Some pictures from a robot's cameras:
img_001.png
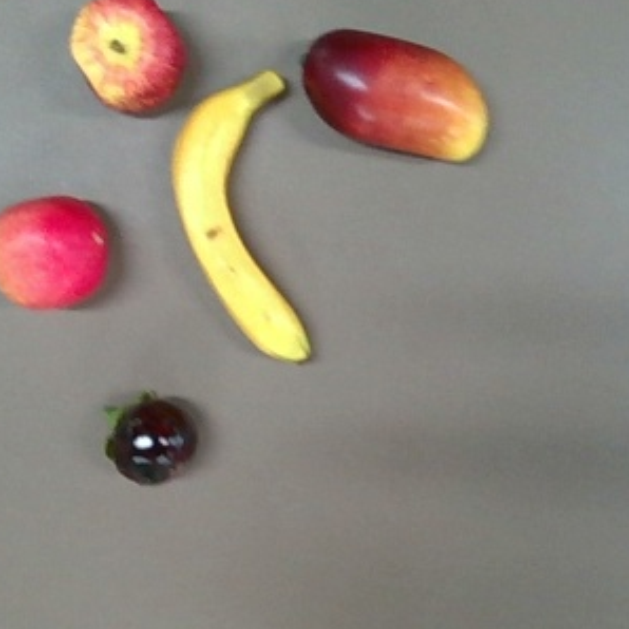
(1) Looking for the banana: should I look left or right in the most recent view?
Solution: left
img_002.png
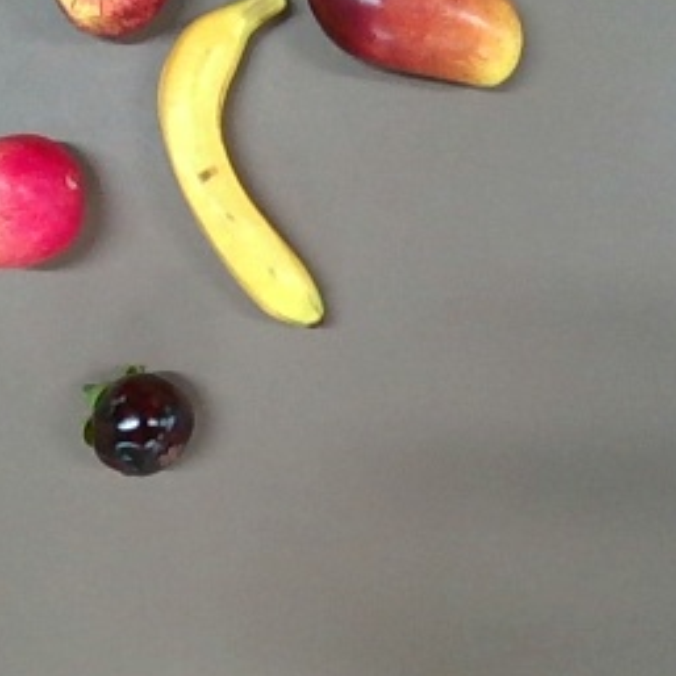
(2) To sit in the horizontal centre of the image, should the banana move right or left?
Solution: right
